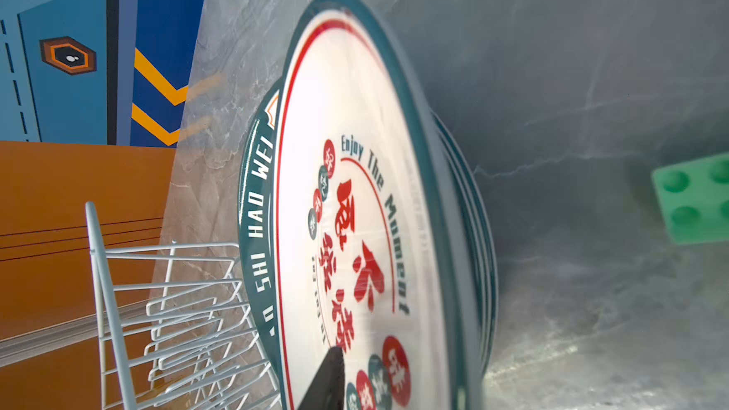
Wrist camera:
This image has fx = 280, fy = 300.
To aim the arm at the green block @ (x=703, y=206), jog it 9 centimeters right and 5 centimeters up.
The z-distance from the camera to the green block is 8 centimeters.
